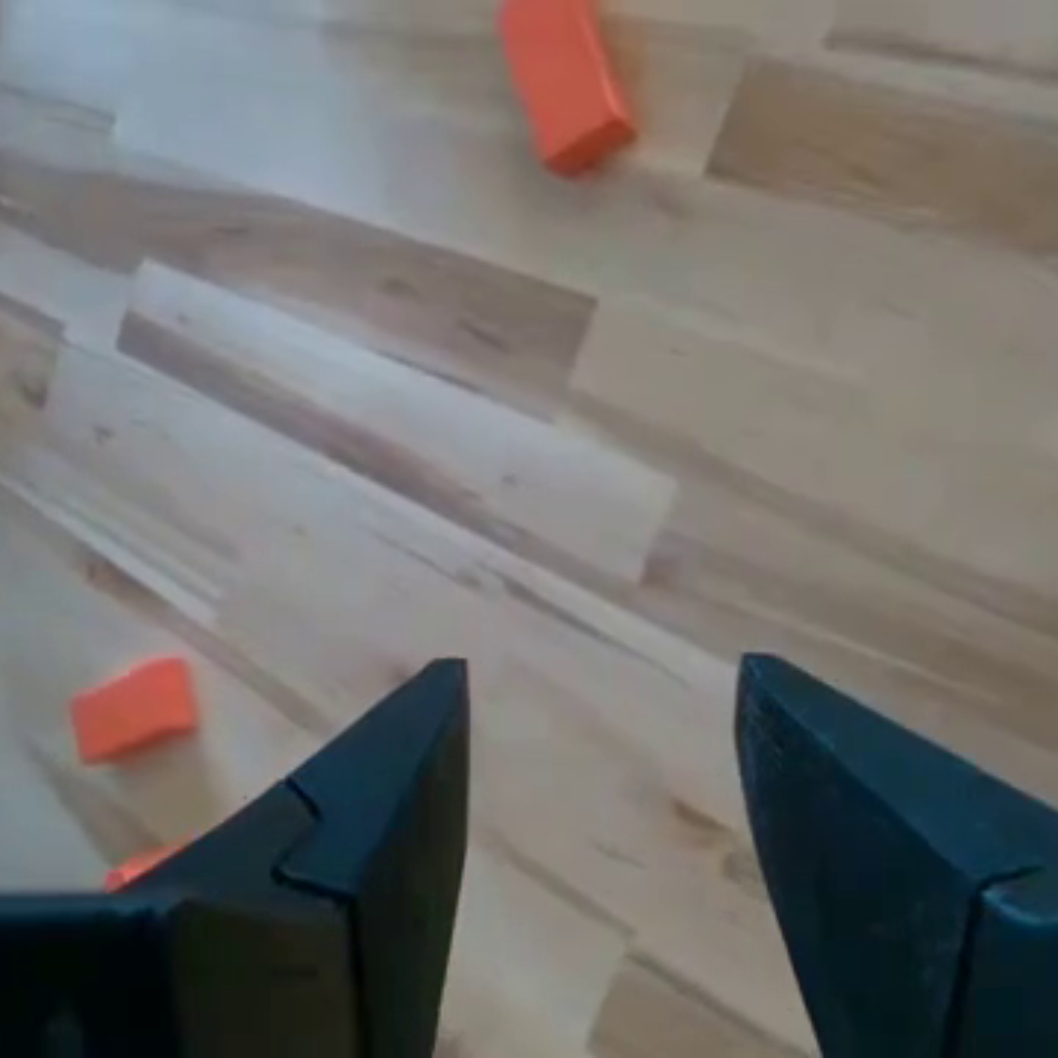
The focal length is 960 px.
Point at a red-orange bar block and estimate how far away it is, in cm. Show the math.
Pixel: (568, 89)
Edge pixels: (522, 94), (608, 65)
Size in the image = sqrt((608 - 522)^2 + (94 - 65)^2) = 91 px
Real size ≈ 3.0 cm
Distance = focal length * real size / size in the image = 960 * 3.0 / 91 = 31.6 cm
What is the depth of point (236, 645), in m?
0.39
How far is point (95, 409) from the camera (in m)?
0.44
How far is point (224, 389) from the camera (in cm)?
39.9
